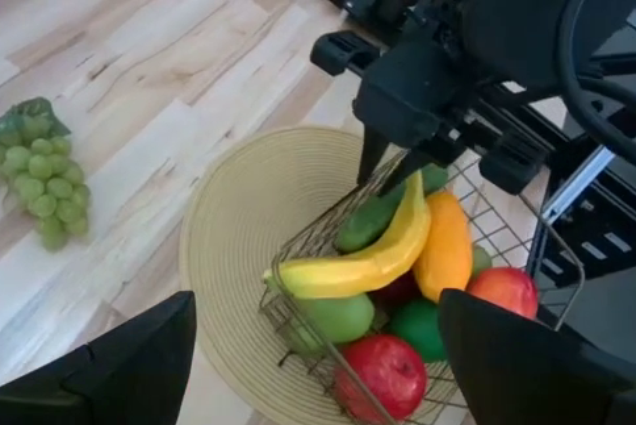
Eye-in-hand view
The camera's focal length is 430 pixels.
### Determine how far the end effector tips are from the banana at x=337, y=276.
23.7 cm.

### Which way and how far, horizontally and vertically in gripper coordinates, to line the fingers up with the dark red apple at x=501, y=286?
Right: 19.3 cm / down: 11.9 cm.

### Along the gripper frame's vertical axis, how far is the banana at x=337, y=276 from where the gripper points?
Down: 9.2 cm.

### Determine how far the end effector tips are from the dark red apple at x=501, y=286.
33.9 cm.

